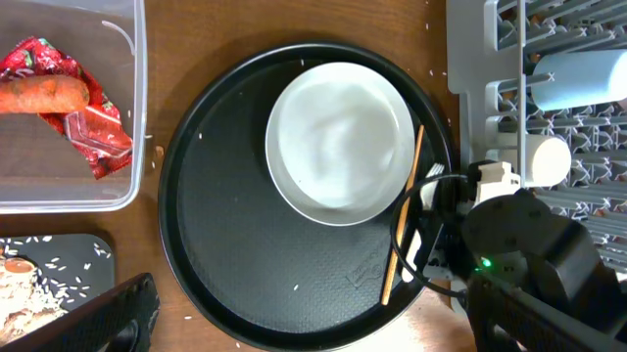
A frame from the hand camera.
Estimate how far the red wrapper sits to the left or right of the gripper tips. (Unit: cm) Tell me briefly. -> From here, 20.7 cm to the left.
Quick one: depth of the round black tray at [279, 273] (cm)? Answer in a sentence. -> It's 37.0 cm away.
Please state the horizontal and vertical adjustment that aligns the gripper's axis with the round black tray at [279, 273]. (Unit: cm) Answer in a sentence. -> Aligning the claw with the round black tray at [279, 273] in the gripper's frame takes 4.0 cm to the left and 19.2 cm down.
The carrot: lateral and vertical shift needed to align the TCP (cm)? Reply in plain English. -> 22.8 cm to the left and 1.8 cm up to line up with the carrot.
